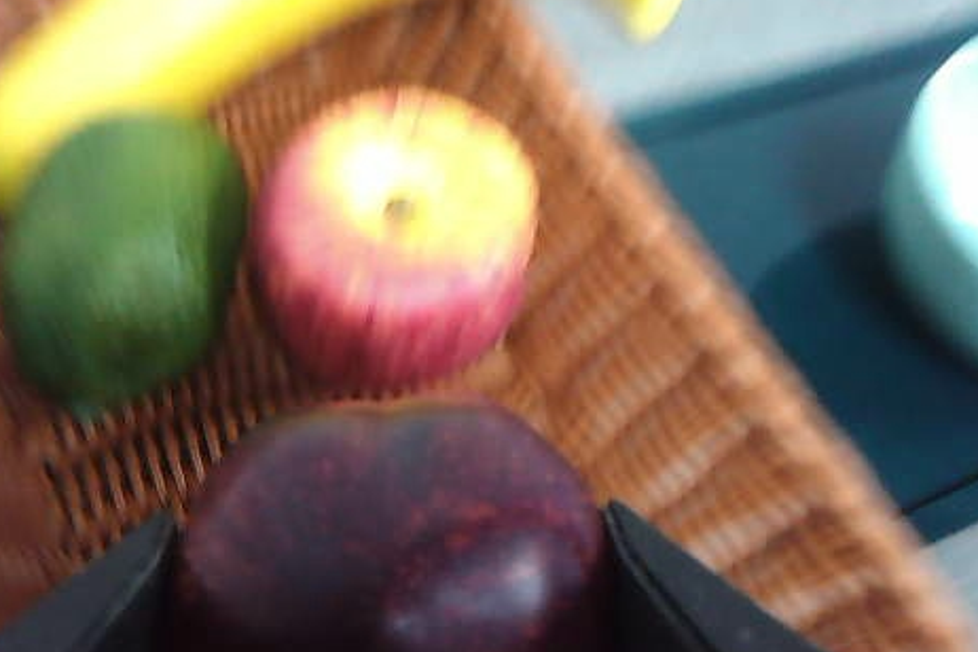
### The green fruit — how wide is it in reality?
Best guess: 5.5 centimetres.

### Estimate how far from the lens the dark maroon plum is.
The depth is 10.4 centimetres.

